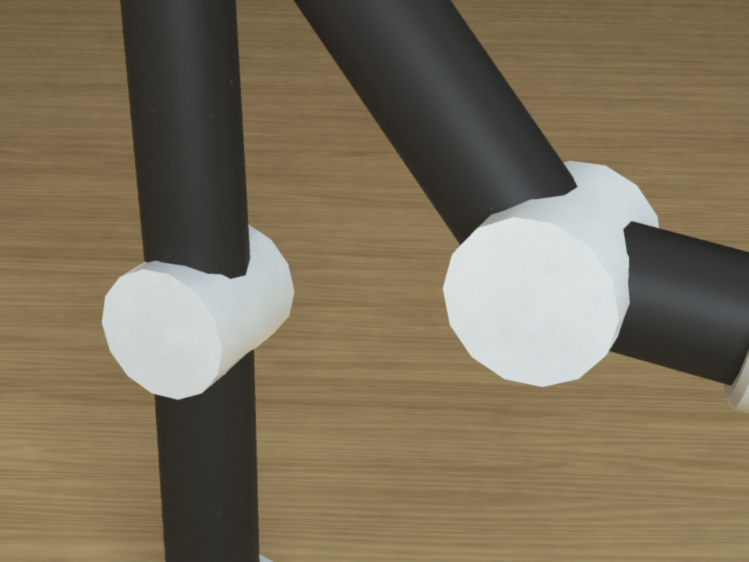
In the real scene, the spot at pixel 161,461 and the spot at pixel 60,143 are separated by 36.4 in, point to point.
In the real scene, the spot at pixel 383,521 and the spot at pixel 176,439 are separated by 8.5 in, point to point.
In the real scene, the spot at pixel 266,488 and the spot at pixel 442,518 are separated by 4.5 in, point to point.
The camera's distance to the spot at pixel 442,518 comes out to 30.0 in.
